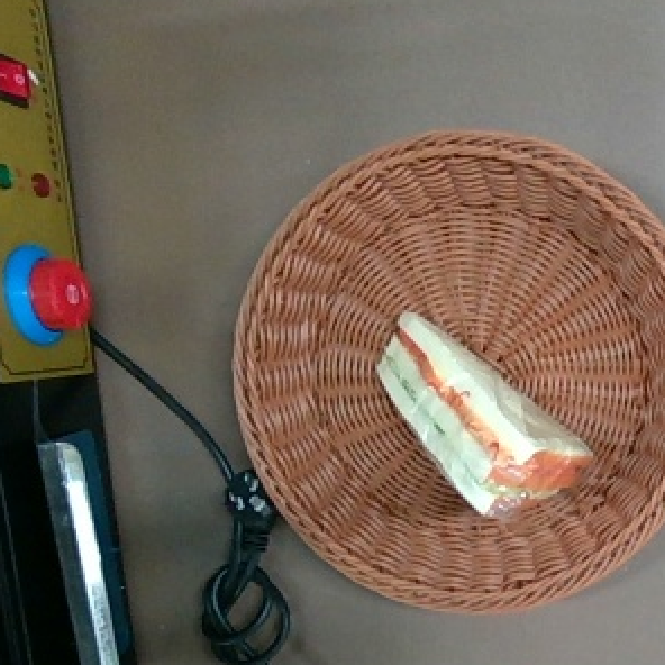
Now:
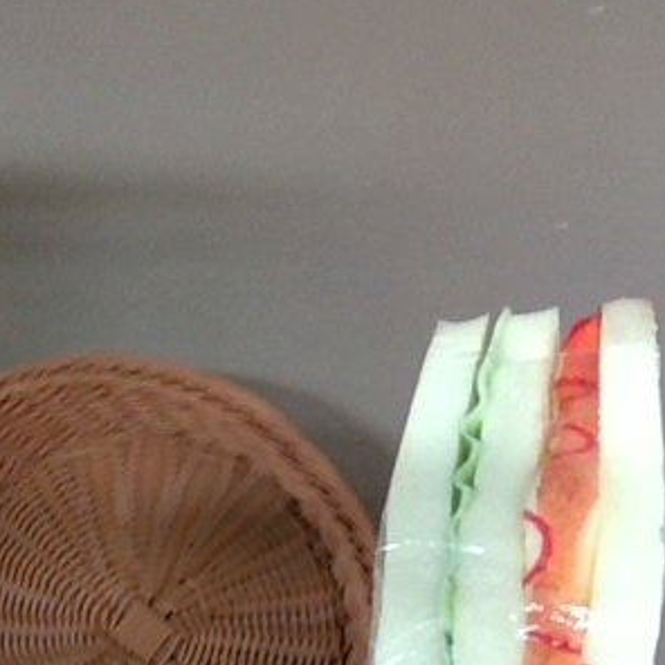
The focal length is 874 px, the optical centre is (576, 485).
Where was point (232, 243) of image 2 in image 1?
[511, 36]
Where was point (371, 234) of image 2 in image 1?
[630, 13]
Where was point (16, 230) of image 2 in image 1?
[323, 46]
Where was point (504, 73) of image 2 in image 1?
out of view
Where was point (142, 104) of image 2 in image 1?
out of view
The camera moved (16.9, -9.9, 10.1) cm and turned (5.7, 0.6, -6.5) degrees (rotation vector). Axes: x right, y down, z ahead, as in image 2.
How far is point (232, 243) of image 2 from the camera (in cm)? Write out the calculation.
In image 1: (511, 36)
Lens distortion: small
Without the rotation = (511, 36) rotated by (-5.7, -0.6, 6.5) degrees = (549, 136)
Shift in x = 549 - 232 = 317 px
Pixels from centre = 549 - 576 = -27 px
Depth = (focal length × move right - pixels from centre × move ahead) / shift = (874 × 16.9 - (-27) × 10.1) / 317 = (14770.6 - (-272.7)) / 317 = 15043.3 / 317 = 47.5 cm
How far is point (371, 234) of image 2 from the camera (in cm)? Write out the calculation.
In image 1: (630, 13)
Lens distortion: small
Without the rotation = (630, 13) rotated by (-5.7, -0.6, 6.5) degrees = (664, 128)
Shift in x = 664 - 371 = 293 px
Pixels from centre = 664 - 576 = 88 px
Depth = (focal length × move right - pixels from centre × move ahead) / shift = (874 × 16.9 - 88 × 10.1) / 293 = (14770.6 - 888.8) / 293 = 13881.8 / 293 = 47.4 cm
